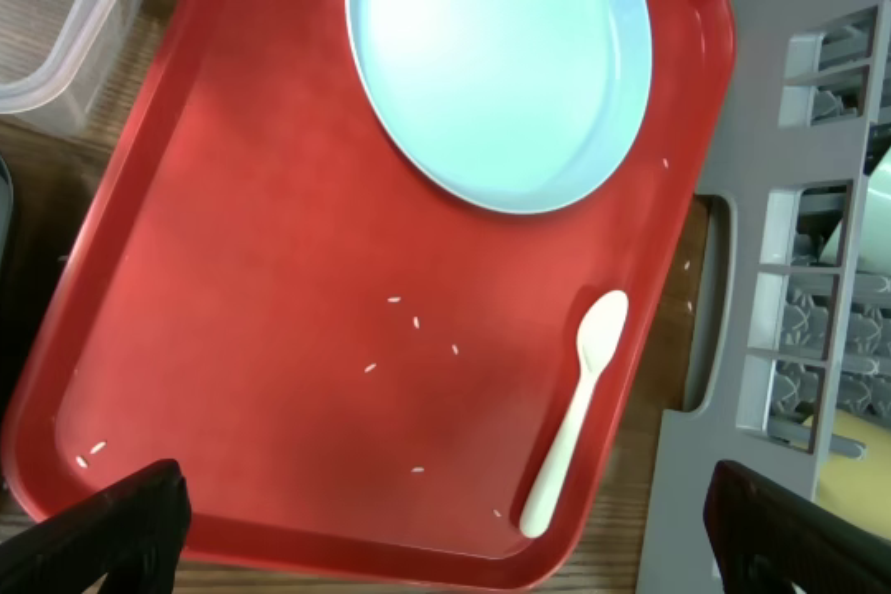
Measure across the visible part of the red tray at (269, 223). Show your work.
Actual span ~ 29.9 cm
Edges: (108, 171), (642, 343)
Span in pixels = sqrt((642 - 108)**2 + (343 - 171)**2) = 561 px
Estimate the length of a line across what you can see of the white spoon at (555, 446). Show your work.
Actual span ~ 15.7 cm
Edges: (523, 533), (615, 291)
Span in pixels = sqrt((615 - 523)**2 + (533 - 291)**2) = 259 px
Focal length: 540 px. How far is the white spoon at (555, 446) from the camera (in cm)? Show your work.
Distance from the camera = focal length * actual span / span in pixels = 540 * 15.7 / 259 = 32.7 cm
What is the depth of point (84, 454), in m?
0.222
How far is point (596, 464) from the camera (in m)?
0.333
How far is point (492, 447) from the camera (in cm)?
31.2
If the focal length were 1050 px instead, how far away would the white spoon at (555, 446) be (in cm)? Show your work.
Distance from the camera = focal length * actual span / span in pixels = 1050 * 15.7 / 259 = 63.6 cm
